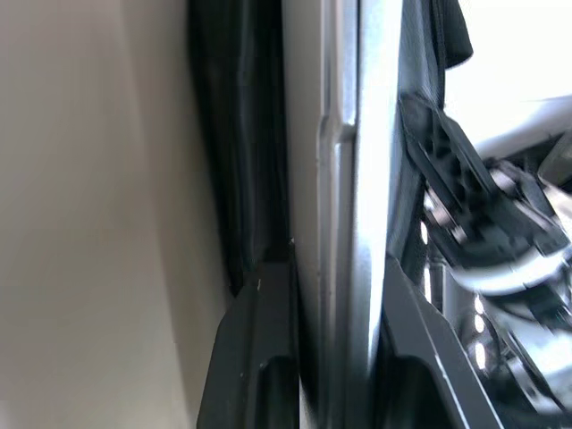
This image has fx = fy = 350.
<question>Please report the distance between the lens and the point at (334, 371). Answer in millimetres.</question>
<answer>62</answer>
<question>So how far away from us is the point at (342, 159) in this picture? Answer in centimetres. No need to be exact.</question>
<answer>5</answer>
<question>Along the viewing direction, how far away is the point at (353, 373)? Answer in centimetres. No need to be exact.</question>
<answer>6</answer>
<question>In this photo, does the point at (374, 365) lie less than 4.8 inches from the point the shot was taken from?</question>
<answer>yes</answer>
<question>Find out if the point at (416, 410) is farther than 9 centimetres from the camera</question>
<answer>no</answer>
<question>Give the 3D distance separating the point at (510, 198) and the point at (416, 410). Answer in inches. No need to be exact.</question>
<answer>5</answer>
